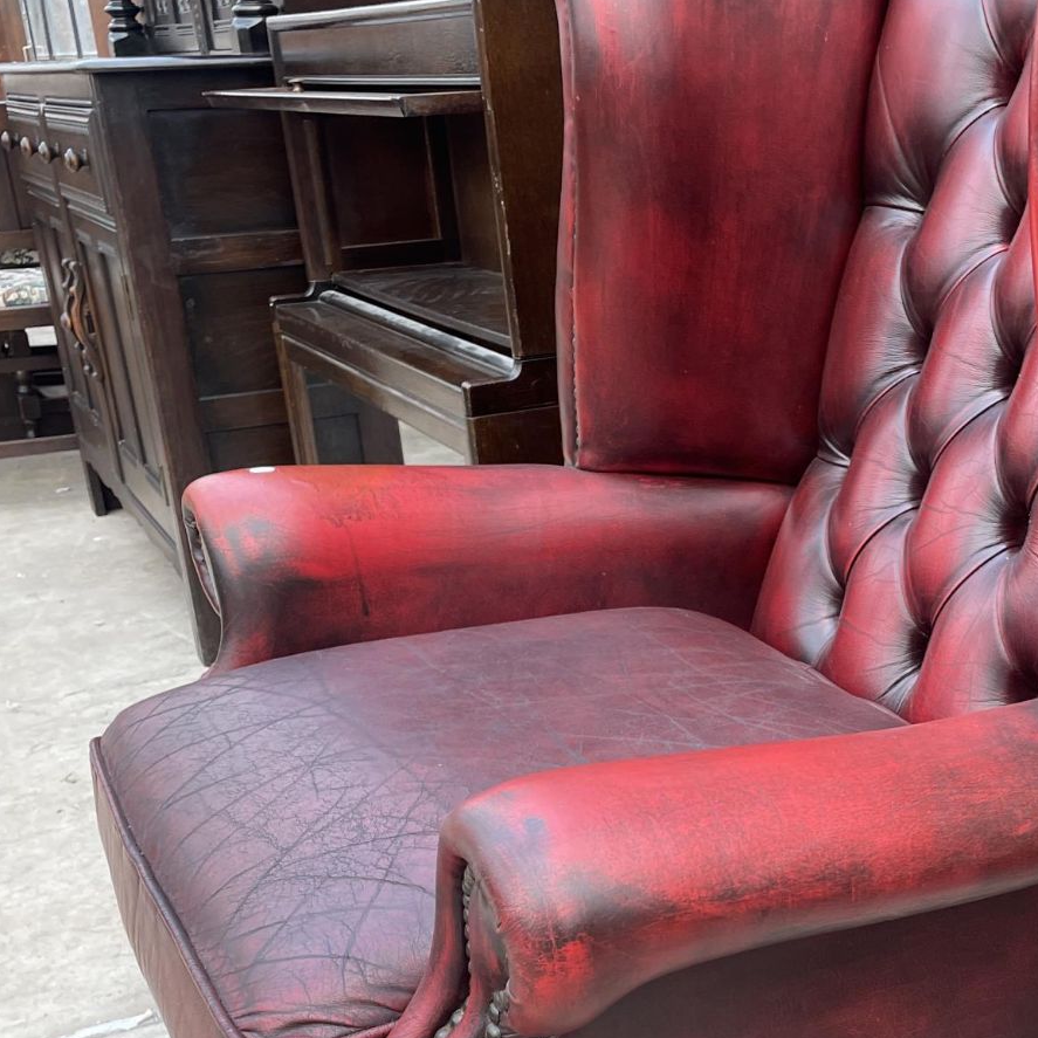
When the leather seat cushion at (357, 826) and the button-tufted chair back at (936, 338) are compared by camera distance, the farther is the button-tufted chair back.
